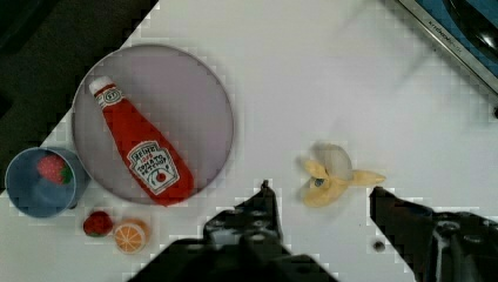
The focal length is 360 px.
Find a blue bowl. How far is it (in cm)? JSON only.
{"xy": [22, 194], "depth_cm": 55.2}
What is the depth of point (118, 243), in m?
0.55
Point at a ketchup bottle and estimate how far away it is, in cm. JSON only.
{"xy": [141, 150], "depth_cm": 51.6}
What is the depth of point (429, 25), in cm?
55.8
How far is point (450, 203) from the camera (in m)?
0.57
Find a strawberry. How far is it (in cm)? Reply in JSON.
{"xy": [99, 223], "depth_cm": 56.0}
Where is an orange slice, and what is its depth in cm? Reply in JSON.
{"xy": [129, 235], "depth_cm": 55.2}
